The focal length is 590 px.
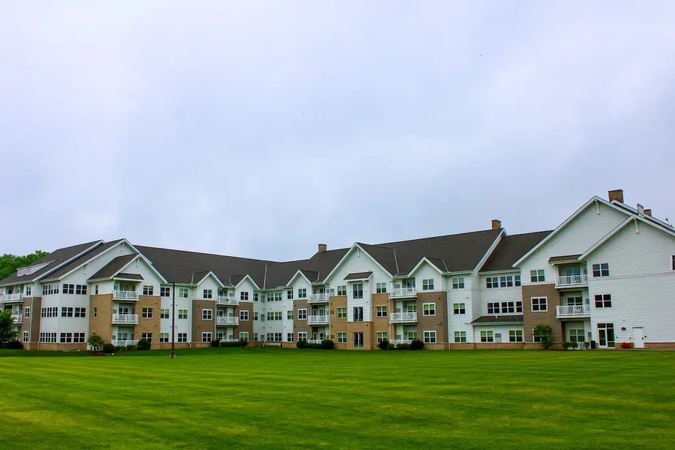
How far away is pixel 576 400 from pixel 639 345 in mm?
34750

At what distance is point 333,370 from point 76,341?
47.4m

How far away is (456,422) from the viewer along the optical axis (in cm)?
1359

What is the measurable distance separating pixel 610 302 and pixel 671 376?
94.8ft

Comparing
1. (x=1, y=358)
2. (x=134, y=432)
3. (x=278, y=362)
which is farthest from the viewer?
(x=1, y=358)

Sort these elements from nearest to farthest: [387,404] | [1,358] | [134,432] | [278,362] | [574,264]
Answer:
[134,432] < [387,404] < [278,362] < [1,358] < [574,264]

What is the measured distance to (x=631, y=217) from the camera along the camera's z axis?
46562mm

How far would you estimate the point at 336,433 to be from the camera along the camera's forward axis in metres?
12.6

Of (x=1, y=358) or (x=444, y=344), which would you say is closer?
(x=1, y=358)

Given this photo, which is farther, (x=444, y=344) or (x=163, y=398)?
(x=444, y=344)

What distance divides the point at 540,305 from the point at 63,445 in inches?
1897

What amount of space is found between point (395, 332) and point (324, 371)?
3687 centimetres

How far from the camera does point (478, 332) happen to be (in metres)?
57.7

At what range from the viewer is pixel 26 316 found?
67812mm

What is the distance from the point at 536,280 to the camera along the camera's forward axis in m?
54.1

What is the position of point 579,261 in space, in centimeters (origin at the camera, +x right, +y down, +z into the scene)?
(2067, 310, 5050)

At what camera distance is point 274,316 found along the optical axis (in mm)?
78938

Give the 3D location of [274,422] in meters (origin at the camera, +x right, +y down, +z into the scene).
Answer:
(-1.48, 4.62, 13.80)

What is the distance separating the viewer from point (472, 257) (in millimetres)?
60094

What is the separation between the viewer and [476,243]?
2452 inches

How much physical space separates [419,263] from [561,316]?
1526 cm

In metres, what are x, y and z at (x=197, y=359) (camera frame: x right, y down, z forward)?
(-9.95, 9.58, 42.00)

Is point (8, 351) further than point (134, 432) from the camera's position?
Yes
